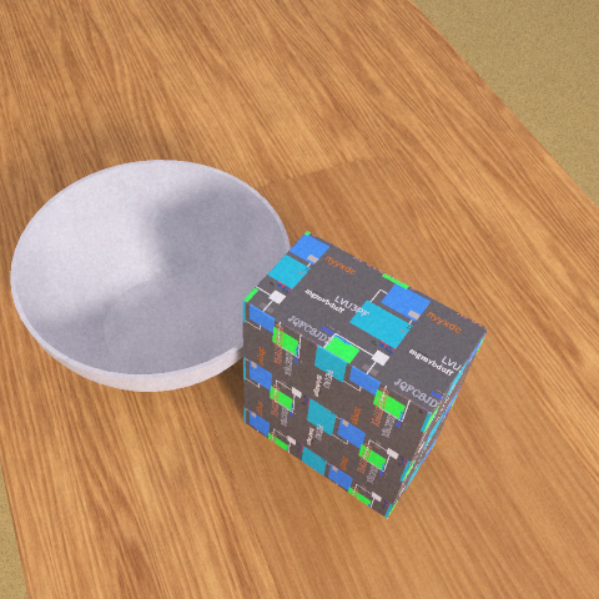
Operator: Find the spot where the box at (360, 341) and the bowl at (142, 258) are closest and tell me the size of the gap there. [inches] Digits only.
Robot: 0.2
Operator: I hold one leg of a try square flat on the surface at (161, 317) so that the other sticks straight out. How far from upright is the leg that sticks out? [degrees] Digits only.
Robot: 0
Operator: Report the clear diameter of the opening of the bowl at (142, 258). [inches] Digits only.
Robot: 9.2
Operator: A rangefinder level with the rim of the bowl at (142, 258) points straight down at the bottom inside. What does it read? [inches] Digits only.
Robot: 4.1
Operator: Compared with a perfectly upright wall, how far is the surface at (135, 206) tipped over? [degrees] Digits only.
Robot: 27
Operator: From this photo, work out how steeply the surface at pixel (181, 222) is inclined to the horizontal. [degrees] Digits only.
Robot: 57
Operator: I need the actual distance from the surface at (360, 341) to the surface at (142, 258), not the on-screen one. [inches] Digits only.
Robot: 12.7
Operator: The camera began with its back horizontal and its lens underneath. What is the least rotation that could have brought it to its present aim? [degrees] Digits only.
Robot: 36
